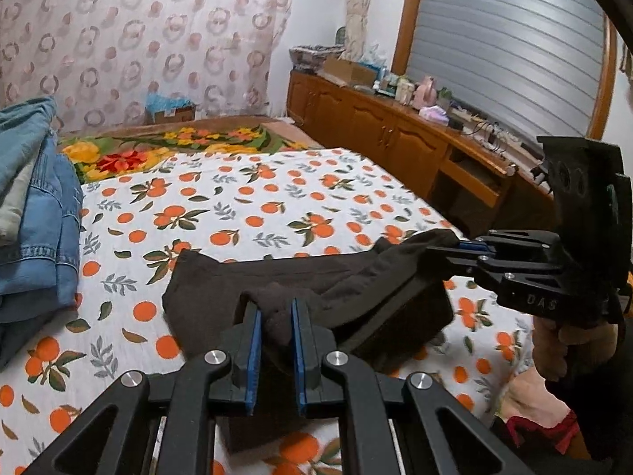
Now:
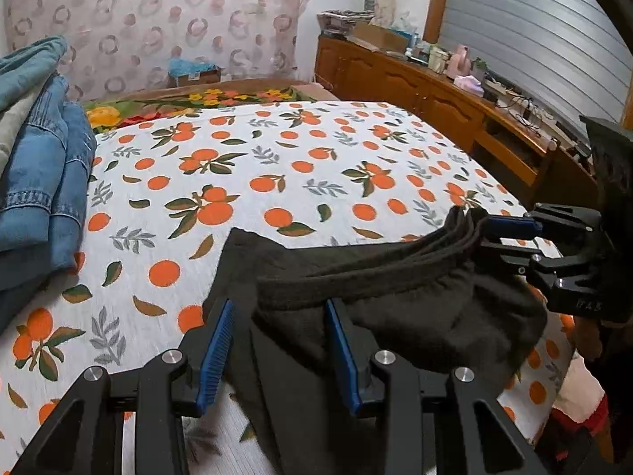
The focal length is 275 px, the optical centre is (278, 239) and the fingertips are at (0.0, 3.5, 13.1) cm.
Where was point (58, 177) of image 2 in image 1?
[58, 231]
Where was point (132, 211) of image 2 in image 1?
[117, 260]
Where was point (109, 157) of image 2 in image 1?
[95, 209]
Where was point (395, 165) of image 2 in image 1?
[337, 213]
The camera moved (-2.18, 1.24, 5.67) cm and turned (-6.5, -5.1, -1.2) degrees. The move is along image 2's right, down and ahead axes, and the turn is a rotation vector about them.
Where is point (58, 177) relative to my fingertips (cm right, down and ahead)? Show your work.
Match in image 1: (58, 231)
Lens distortion: too large to triangulate
Depth by eye ≈ 14.4 cm
Right of the camera ≈ -15.6 cm
Down from the camera ≈ -4.4 cm
Offset = (right, down, depth) - fingertips = (-15.6, -4.4, 14.4) - (0.0, 3.5, 13.1) = (-15.6, -7.9, 1.3) cm
Would closing now pinch that exact spot? no
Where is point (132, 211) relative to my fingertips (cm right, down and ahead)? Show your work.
Match in image 1: (117, 260)
Lens distortion: too large to triangulate
Depth by eye ≈ 19.4 cm
Right of the camera ≈ -11.5 cm
Down from the camera ≈ -2.2 cm
Offset = (right, down, depth) - fingertips = (-11.5, -2.2, 19.4) - (0.0, 3.5, 13.1) = (-11.5, -5.7, 6.3) cm
Would closing now pinch that exact spot? no
